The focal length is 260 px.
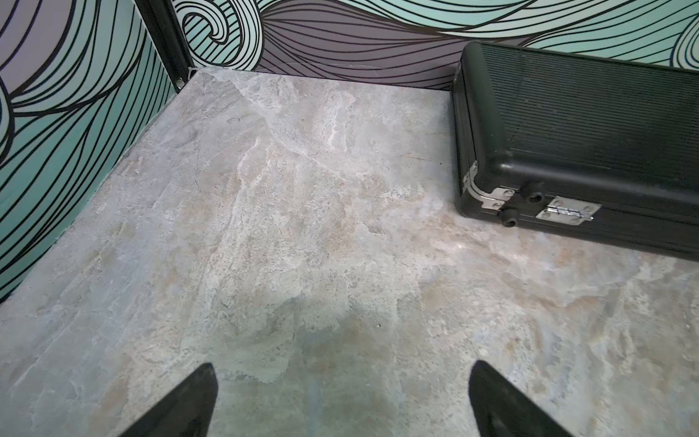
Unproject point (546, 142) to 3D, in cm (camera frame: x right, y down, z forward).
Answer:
(14.9, -5.4, 20.0)

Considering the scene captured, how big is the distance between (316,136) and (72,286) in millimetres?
246

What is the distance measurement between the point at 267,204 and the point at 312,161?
0.224 ft

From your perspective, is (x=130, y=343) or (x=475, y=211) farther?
(x=475, y=211)

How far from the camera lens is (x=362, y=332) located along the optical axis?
7.00 inches

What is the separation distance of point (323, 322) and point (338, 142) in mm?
188

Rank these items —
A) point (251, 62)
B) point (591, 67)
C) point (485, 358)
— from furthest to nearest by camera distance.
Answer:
point (251, 62)
point (591, 67)
point (485, 358)

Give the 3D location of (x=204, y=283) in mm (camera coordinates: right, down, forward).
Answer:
(-111, 47, 194)

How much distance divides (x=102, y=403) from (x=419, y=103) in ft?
1.294

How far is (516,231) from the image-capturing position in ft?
0.763

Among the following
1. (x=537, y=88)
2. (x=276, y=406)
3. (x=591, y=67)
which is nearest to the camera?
(x=276, y=406)

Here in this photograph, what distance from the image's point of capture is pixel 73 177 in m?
0.255

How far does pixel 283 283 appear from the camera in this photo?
0.197 m

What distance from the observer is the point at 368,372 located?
16.4 centimetres

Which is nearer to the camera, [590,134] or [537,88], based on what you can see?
[590,134]

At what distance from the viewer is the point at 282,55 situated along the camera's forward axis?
380 mm

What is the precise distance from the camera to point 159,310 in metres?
0.181

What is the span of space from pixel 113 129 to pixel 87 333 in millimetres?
230

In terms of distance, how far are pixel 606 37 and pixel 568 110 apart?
23.3 centimetres

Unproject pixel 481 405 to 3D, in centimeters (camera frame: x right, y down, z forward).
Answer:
(4.5, 5.9, 8.8)

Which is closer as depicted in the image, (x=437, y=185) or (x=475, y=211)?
(x=475, y=211)

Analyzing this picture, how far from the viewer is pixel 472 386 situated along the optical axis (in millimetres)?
93

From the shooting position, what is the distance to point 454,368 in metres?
0.167
